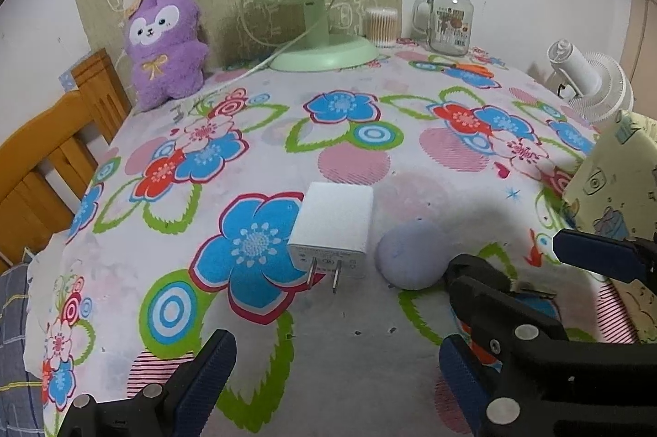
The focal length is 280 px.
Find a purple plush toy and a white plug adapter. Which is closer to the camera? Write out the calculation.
Purple plush toy: pixel (166, 50), depth ≈ 26.4 cm
White plug adapter: pixel (328, 239), depth ≈ 13.3 cm
Compare the depths: 13.3 < 26.4
Closer to the camera: white plug adapter
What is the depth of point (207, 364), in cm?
8.5
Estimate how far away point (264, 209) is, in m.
0.181
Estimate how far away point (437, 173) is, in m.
0.189
